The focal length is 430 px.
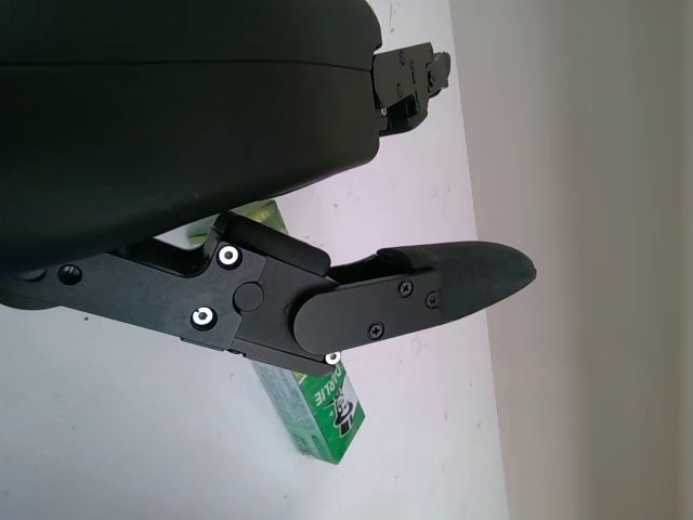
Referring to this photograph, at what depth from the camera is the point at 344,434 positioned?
0.125 meters

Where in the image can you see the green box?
[315, 417]

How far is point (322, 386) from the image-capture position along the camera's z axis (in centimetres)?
11.7

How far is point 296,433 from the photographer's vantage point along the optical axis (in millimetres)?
128

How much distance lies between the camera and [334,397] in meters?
0.121
